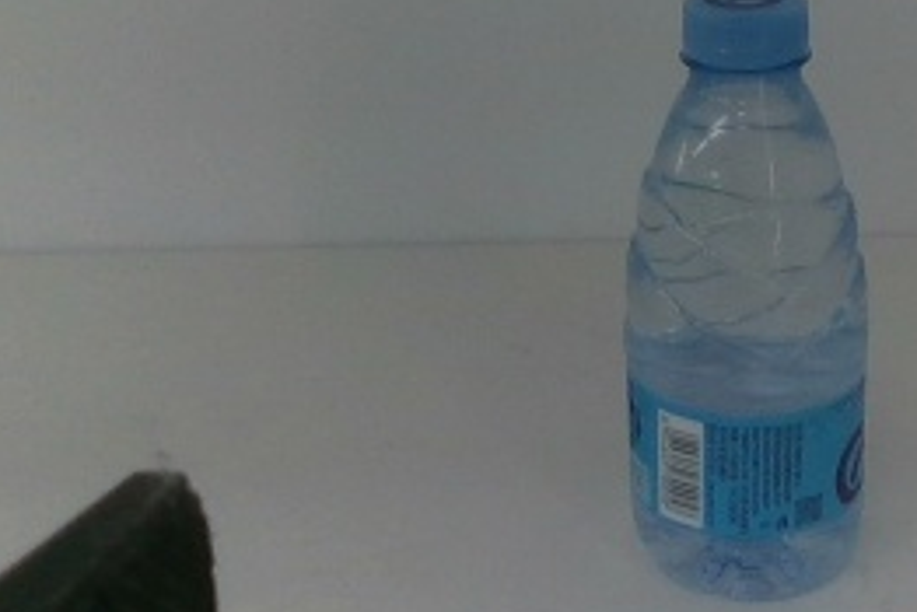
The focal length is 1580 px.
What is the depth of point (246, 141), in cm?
63.0
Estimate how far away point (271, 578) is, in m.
0.44
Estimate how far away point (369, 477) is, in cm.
48.7
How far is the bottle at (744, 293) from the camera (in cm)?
40.5
